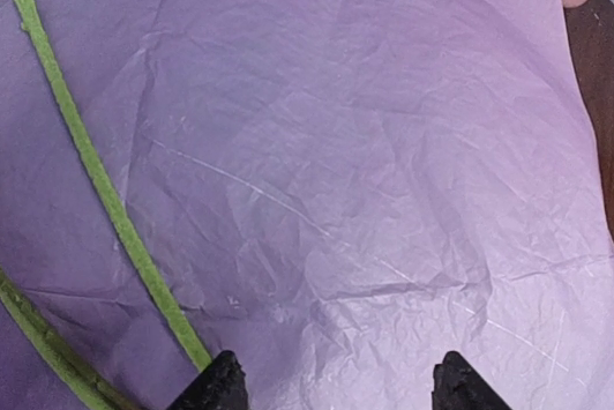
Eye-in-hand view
Does the ray from the fingers go within 0.9 in of the paper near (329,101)?
Answer: no
What's the approach distance from the fingertips to the paper (inches)? Number only.
Answer: 4.6
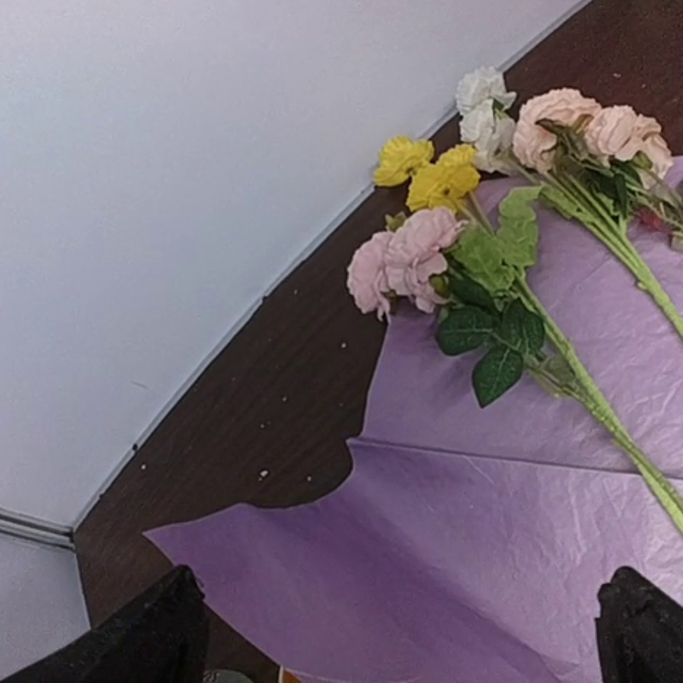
Does the ray from the fingers go within 1 in of the yellow flower near (404,156)?
Answer: no
What's the approach distance from the fingertips to the pink bloom near (369,288) (inches)? Number only.
Answer: 12.2
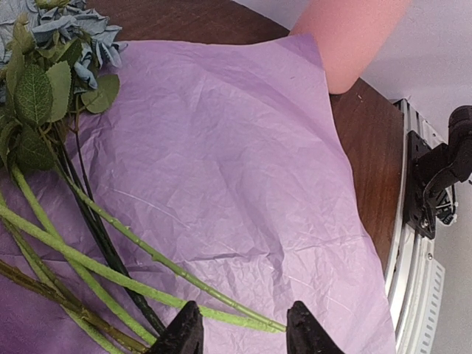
What's the approach distance from the fingertips to the bouquet (inches)? Number only.
Answer: 4.8
